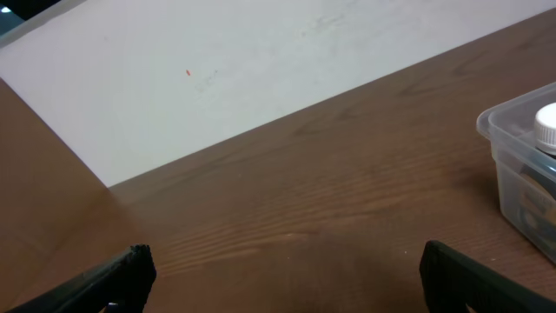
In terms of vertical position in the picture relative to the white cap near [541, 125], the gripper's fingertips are further down.
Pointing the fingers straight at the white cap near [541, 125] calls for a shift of 15.6 centimetres right and 1.6 centimetres up.
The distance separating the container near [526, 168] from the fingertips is 18.9 centimetres.
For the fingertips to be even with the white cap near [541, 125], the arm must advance 8.7 centimetres.
